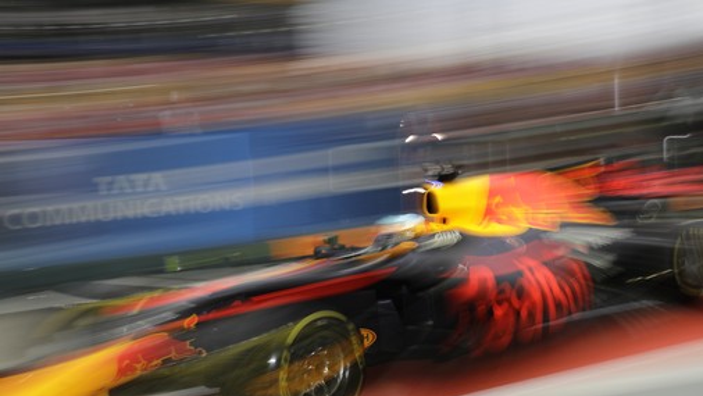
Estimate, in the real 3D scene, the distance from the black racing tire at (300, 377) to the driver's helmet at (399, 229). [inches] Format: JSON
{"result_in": 36.7}
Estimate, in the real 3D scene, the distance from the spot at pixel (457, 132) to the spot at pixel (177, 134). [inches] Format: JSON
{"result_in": 51.7}
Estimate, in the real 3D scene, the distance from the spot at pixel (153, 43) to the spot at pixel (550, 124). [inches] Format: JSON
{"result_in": 76.4}
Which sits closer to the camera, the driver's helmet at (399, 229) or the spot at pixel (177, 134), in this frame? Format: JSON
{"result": "spot at pixel (177, 134)"}
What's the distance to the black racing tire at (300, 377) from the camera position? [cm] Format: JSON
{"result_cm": 501.2}
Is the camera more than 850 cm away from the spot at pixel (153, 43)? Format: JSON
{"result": false}
